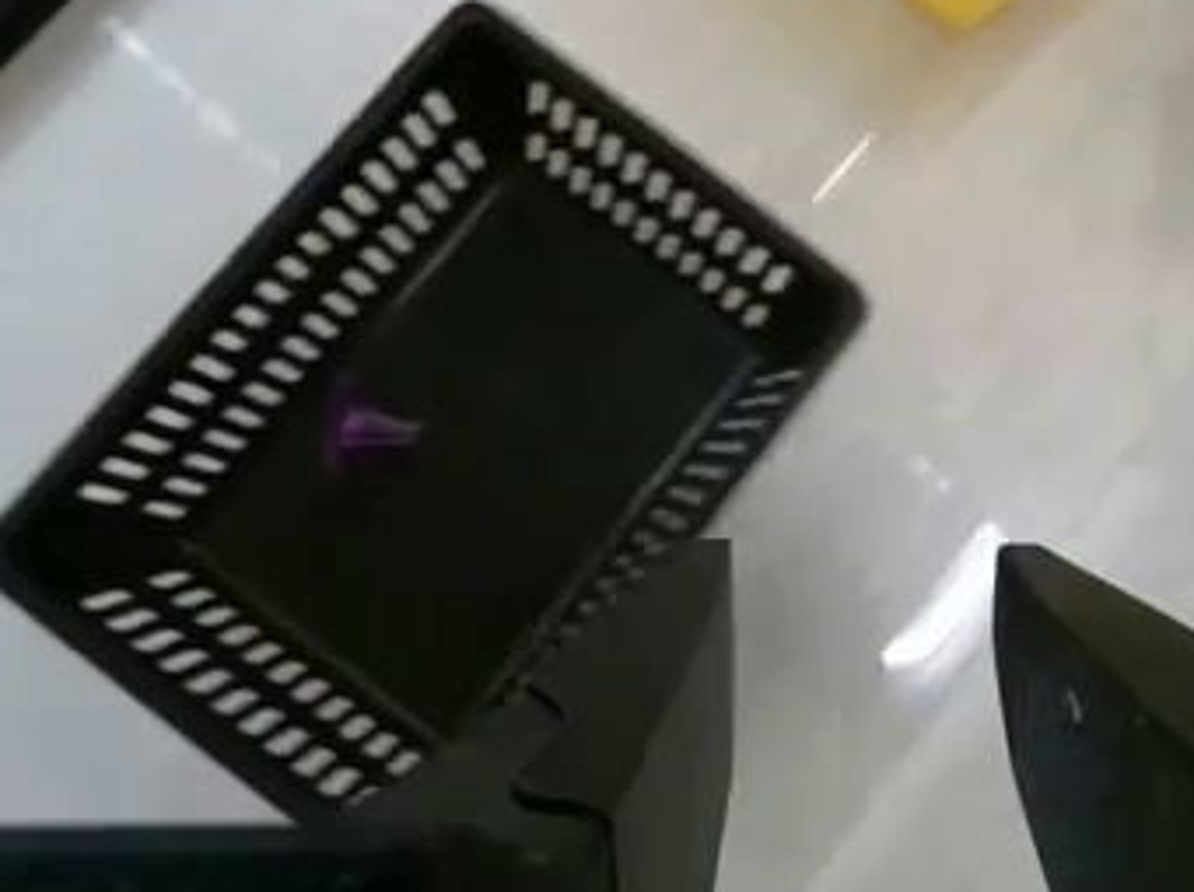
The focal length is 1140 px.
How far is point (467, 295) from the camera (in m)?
0.29
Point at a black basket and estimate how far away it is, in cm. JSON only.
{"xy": [456, 404], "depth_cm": 28.3}
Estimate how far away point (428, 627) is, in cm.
27.5
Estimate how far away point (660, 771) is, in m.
0.07
